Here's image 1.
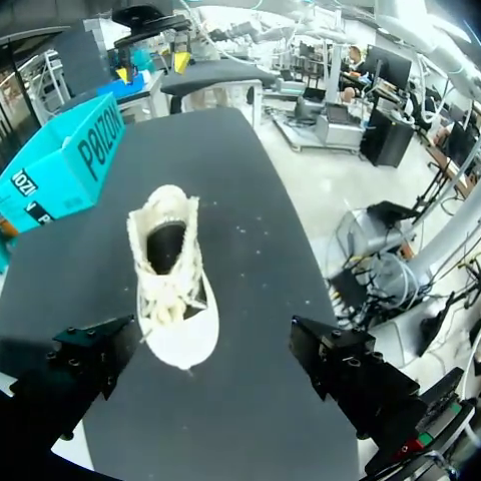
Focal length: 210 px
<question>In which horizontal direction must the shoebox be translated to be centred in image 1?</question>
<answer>right</answer>
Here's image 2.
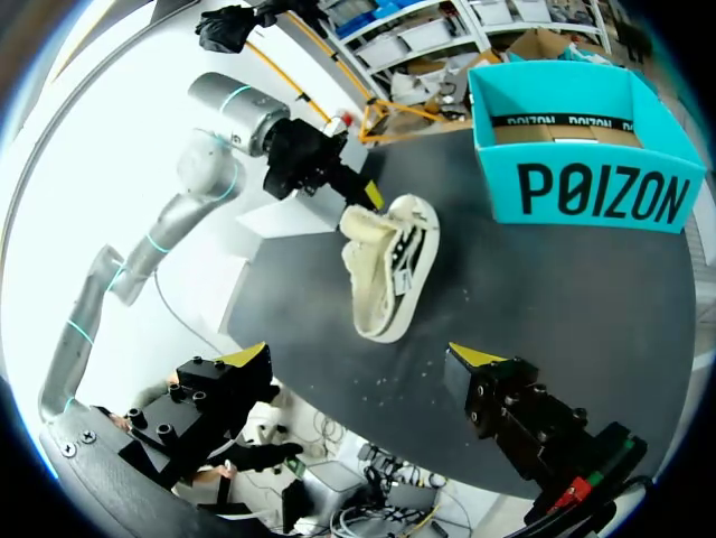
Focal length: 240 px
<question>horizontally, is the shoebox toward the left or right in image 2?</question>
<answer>right</answer>
